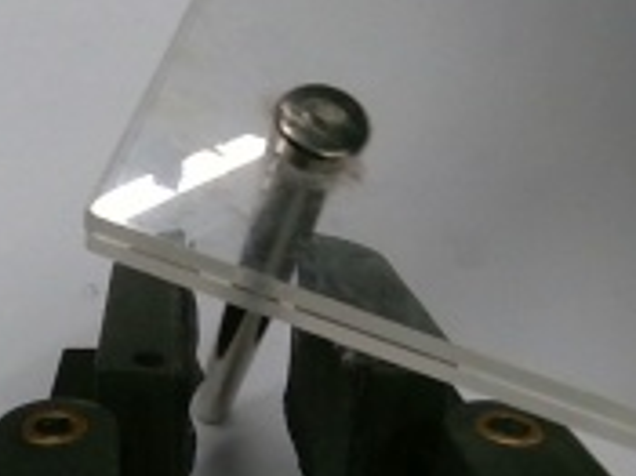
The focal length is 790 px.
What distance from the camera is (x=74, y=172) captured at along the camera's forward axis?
15.6 cm

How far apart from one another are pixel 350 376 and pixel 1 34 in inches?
5.49

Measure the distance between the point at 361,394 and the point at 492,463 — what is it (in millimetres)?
14

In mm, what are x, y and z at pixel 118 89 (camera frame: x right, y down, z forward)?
(-44, -32, 171)

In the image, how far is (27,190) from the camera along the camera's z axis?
0.500 feet

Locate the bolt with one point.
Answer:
(285, 238)

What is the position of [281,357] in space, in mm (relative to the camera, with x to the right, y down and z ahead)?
(-6, 20, 128)

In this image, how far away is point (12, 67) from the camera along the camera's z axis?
17.3 cm

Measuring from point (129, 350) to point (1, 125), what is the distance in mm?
101

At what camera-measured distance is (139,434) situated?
0.248 feet

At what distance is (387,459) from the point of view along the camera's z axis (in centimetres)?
8.0

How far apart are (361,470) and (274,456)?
4.6cm

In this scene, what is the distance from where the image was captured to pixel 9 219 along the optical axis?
5.81 inches

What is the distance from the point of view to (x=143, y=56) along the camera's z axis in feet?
0.583

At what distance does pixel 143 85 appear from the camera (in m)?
0.172
